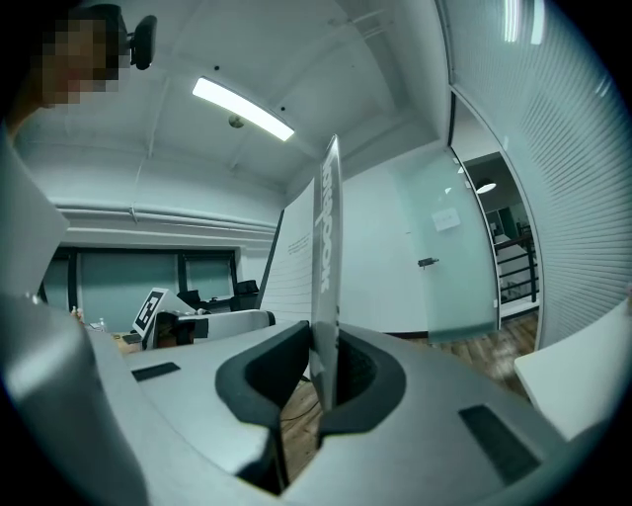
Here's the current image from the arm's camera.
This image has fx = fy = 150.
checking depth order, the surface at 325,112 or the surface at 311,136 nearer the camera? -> The surface at 325,112.
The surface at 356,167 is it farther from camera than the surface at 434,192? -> Yep.
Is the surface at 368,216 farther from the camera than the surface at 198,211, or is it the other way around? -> The surface at 368,216.
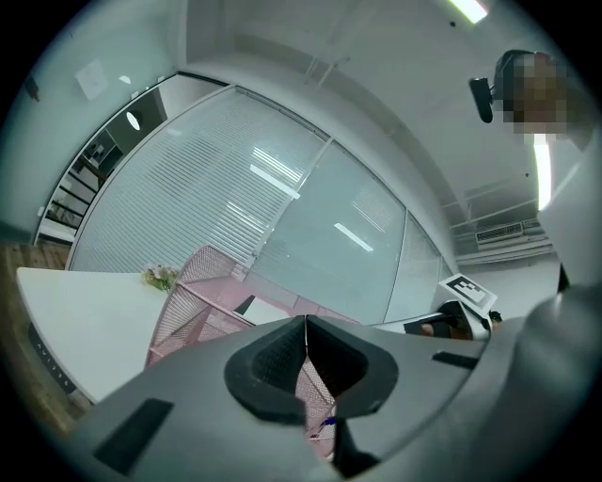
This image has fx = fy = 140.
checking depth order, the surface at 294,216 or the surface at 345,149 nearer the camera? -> The surface at 294,216.
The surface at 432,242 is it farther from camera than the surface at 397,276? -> Yep.
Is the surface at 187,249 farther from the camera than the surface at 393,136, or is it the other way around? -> The surface at 393,136.
